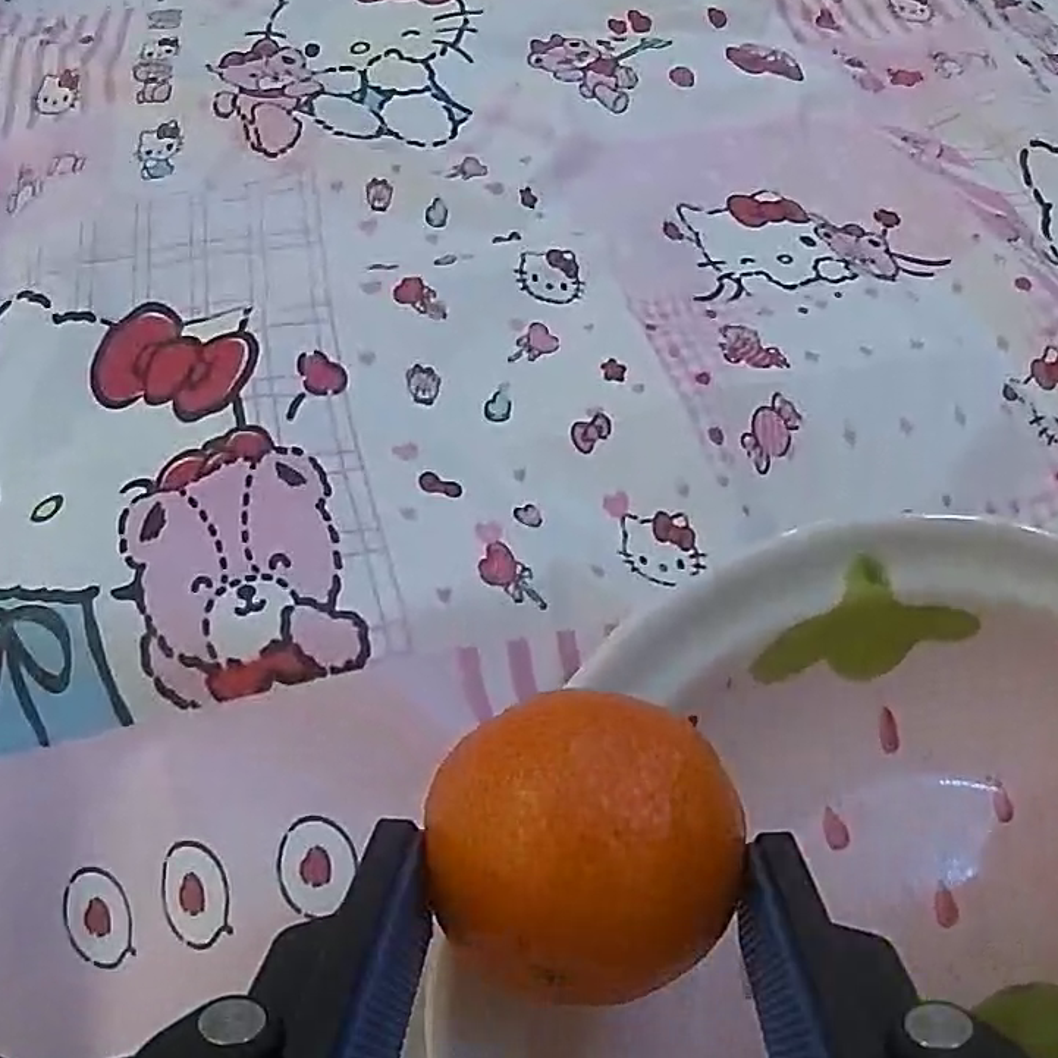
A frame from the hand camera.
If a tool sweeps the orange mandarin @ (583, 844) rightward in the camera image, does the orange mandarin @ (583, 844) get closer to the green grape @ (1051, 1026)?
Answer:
yes
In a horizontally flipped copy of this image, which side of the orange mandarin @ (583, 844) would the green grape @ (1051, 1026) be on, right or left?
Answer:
left
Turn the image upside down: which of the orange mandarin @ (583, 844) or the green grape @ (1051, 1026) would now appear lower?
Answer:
the orange mandarin
